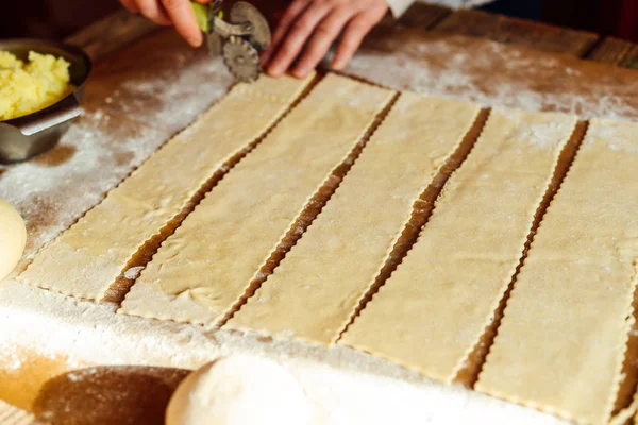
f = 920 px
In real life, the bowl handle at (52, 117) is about 7.5 cm long.
